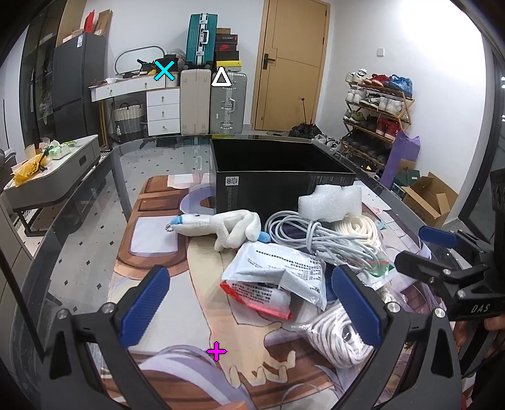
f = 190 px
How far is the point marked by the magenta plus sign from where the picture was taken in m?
0.11
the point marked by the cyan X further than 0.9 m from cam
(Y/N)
Y
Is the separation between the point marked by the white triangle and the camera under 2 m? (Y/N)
Y
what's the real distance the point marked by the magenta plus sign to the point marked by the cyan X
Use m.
2.10
